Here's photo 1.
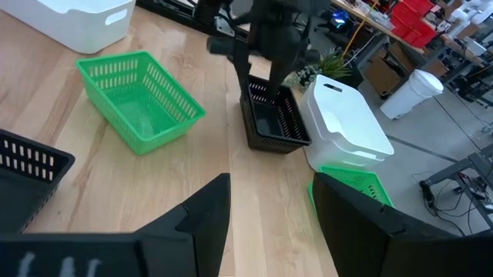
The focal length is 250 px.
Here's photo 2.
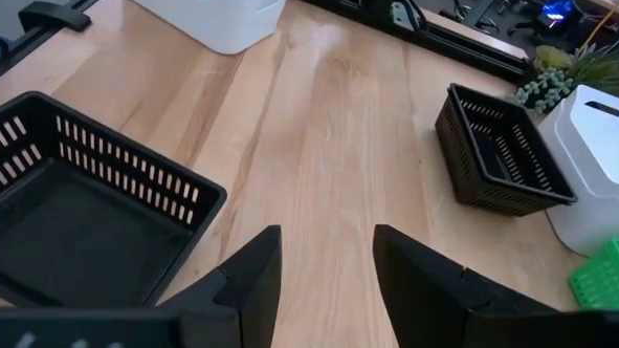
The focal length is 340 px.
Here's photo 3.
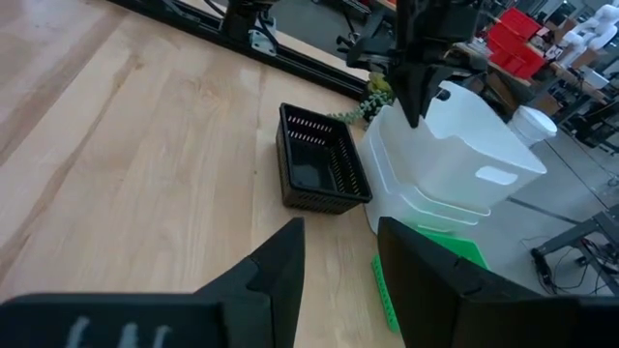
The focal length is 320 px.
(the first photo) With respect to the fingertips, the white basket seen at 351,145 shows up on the right side of the frame.
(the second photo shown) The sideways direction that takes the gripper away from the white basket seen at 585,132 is left.
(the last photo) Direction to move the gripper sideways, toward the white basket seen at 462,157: right.
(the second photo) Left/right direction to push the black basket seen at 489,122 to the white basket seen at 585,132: right.
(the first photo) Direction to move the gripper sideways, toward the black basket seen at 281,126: right.
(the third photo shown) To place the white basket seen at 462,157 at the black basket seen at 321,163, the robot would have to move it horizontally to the left in the image.
